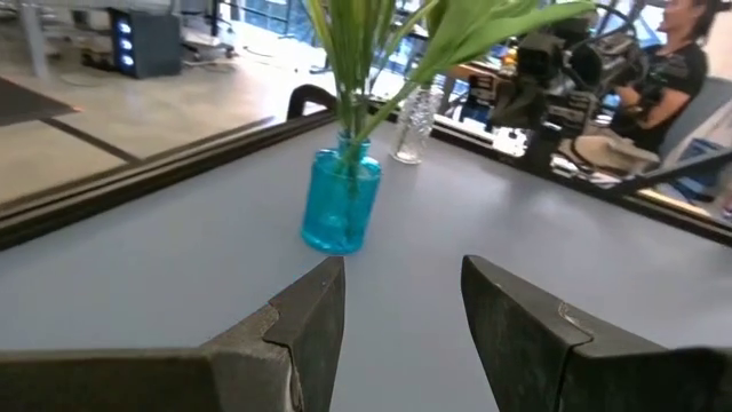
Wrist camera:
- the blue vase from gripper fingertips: 9.0 inches
